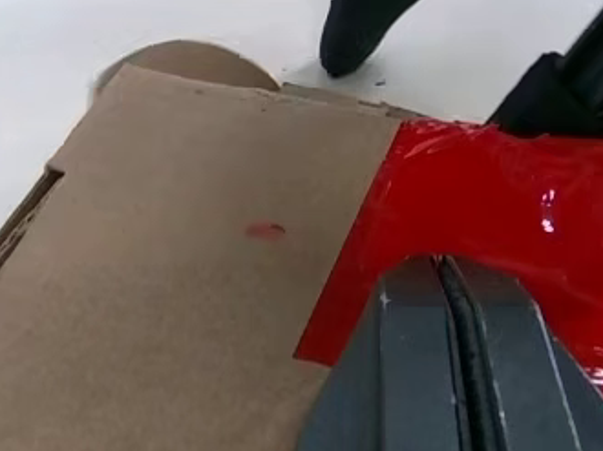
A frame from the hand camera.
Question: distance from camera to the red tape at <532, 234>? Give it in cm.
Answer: approximately 11.6 centimeters

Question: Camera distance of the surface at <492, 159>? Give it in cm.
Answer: approximately 12.9 centimeters

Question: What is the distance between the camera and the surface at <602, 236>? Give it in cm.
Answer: approximately 11.2 centimeters

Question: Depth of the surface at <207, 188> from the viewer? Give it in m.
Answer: approximately 0.128 meters

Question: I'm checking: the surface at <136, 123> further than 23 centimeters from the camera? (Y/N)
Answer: N

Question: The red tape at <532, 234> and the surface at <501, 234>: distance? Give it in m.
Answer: approximately 0.005 meters

